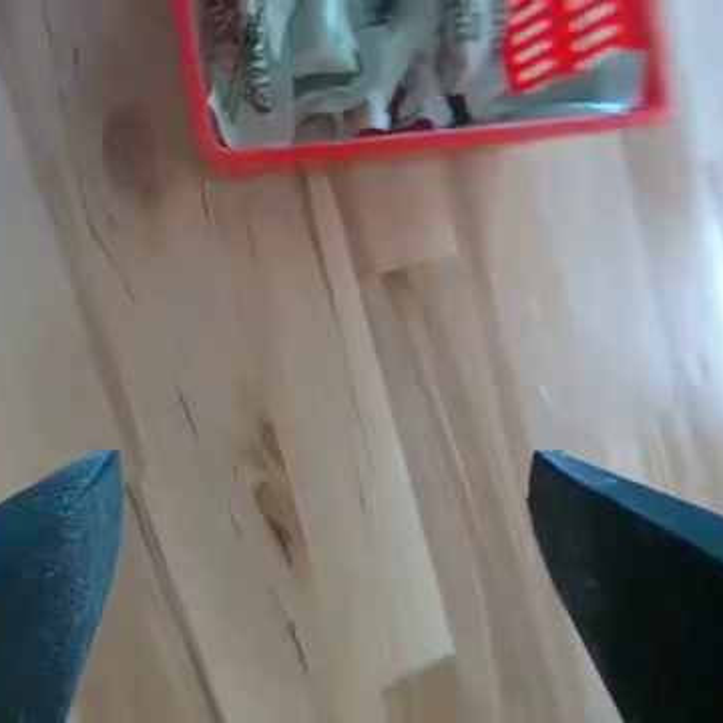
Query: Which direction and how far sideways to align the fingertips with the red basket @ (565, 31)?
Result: right 3.5 inches
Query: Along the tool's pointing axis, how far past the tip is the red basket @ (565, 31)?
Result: 6.0 inches
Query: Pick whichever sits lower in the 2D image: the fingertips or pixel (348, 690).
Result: pixel (348, 690)
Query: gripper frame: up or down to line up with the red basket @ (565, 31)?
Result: up
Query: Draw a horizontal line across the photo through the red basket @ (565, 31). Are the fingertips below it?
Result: yes
